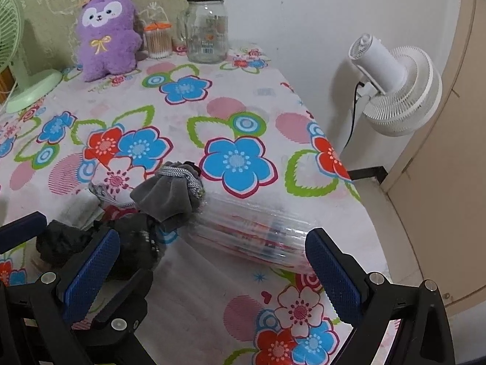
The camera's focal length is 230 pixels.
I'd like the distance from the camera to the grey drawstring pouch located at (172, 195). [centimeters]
The depth is 17.2 cm.
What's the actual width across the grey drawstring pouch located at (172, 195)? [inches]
About 2.2 in, judging by the image.
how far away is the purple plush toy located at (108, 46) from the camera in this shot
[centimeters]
Estimated at 36.1 cm.
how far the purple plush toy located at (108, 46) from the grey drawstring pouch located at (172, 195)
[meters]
I get 0.360 m.
